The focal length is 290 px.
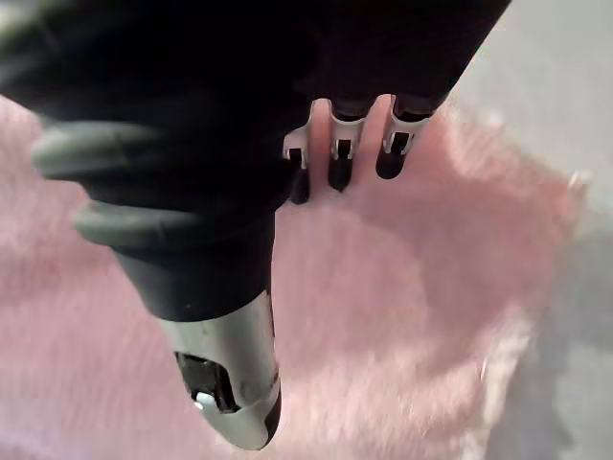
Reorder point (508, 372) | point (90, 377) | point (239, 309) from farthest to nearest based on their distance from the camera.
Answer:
1. point (508, 372)
2. point (90, 377)
3. point (239, 309)

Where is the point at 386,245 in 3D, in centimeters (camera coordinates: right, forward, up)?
(5.2, 17.3, -0.2)

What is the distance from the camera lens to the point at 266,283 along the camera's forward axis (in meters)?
0.065

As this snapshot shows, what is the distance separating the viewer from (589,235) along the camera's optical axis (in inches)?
6.85

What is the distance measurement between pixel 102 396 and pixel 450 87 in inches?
7.99

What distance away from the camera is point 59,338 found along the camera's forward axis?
0.500 ft

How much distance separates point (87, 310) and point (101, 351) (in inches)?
0.90

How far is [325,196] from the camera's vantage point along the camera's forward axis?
0.165m

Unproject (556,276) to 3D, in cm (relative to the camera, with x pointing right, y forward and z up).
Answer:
(15.9, 17.8, -2.1)

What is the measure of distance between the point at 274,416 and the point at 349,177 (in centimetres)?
12.0

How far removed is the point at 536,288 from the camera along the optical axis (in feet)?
0.585

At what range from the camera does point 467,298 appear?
178 millimetres

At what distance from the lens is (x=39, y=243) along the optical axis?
153 mm

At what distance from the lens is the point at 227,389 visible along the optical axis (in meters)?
0.068

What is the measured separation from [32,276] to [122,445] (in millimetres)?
101

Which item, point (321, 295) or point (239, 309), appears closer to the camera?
point (239, 309)

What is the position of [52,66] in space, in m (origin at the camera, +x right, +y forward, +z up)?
(-0.032, 0.036, 0.023)

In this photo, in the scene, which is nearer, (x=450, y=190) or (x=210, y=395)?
(x=210, y=395)

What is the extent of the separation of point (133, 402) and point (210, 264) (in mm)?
146

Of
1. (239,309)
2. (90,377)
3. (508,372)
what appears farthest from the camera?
(508,372)

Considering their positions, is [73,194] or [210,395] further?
[73,194]

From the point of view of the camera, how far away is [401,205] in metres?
0.169

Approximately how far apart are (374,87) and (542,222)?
0.549 feet
